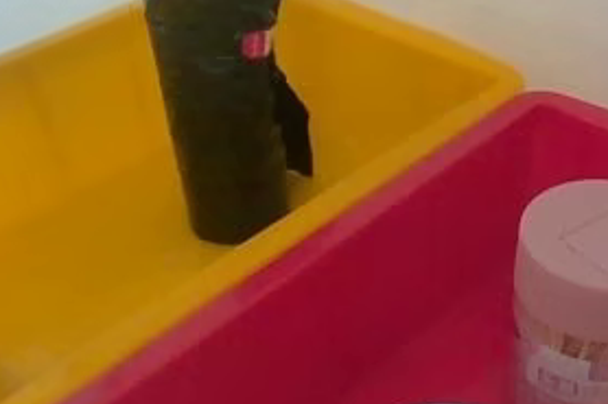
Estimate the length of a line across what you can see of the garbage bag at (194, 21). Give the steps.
True size ≈ 4.5 cm
Edge pixels: (149, 28), (277, 9)
Size in pixels = √((277 − 149)² + (28 − 9)²) = 129 px
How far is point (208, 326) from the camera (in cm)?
23.4
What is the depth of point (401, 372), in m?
0.310
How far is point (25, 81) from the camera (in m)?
0.351
